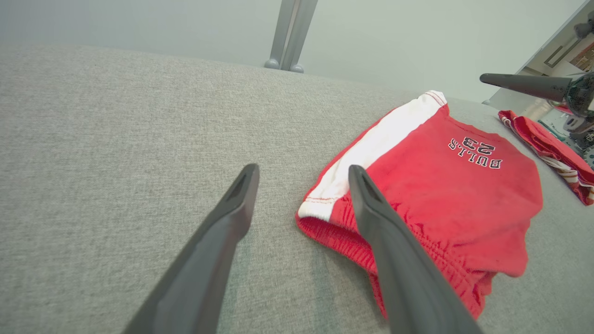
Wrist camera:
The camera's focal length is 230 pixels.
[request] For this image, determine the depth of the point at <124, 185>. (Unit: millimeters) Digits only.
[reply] 139
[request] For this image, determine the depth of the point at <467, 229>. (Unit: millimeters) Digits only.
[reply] 150
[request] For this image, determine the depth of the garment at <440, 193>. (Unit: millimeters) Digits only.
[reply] 185
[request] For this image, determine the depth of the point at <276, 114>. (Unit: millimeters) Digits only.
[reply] 230
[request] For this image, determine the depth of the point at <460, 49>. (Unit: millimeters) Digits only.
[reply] 725
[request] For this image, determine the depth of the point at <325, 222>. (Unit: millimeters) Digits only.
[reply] 146
